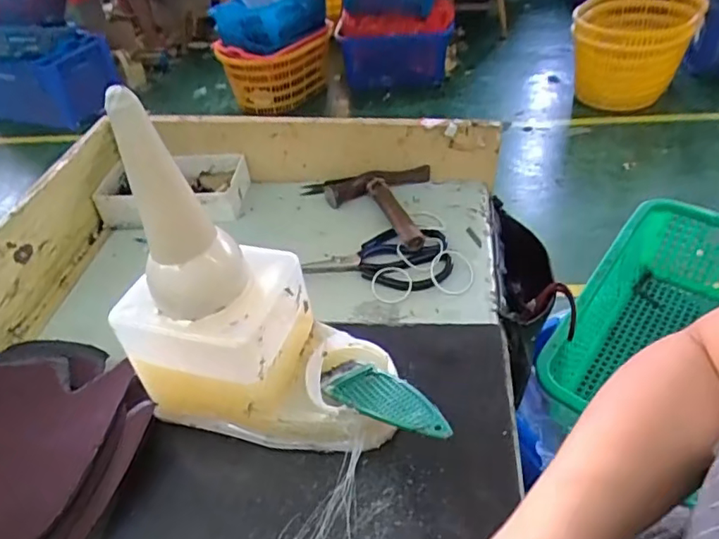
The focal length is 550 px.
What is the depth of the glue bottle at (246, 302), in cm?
39.6
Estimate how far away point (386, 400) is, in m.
0.40
